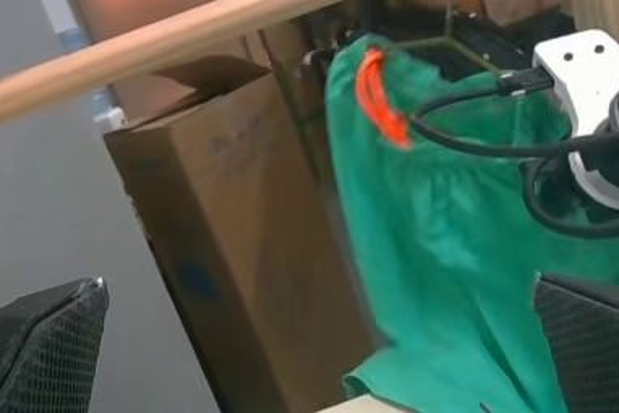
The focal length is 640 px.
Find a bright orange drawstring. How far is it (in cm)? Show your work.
Location: (375, 59)
Edge pixels: (365, 56), (394, 145)
Size in pixels = sqrt((394 - 365)^2 + (145 - 56)^2) = 94 px
True size ≈ 7.0 cm
Depth = focal length * true size / size in pixels = 640 * 7.0 / 94 = 47.7 cm
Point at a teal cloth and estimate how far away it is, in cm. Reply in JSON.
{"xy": [451, 248], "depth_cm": 47.3}
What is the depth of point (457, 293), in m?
0.481
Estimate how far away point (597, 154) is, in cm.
30.8
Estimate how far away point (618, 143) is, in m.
0.292
